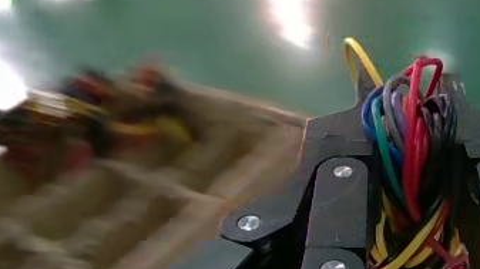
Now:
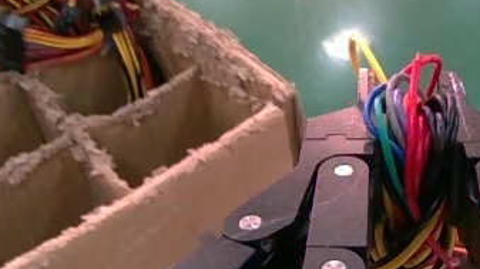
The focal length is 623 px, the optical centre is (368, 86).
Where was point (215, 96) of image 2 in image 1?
[249, 141]
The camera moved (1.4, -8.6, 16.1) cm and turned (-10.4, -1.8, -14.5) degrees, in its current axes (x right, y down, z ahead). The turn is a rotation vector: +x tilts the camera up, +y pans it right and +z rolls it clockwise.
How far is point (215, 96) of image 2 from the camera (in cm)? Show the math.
Same point in image 1: (249, 141)
Lens distortion: small
Without the rotation = (249, 141) rotated by (10.4, 1.8, 14.5) degrees = (273, 0)
Disparity in y = 0 - 96 = -96 px
Pixels from centre = 0 - 86 = -86 px
Depth = (focal length * move down - pixels from centre * move ahead) / disparity = (623 * (-8.6) - (-86) * 16.1) / (-96) = (-5357.8 - (-1384.6)) / (-96) = -3973.2 / (-96) = 41.4 cm
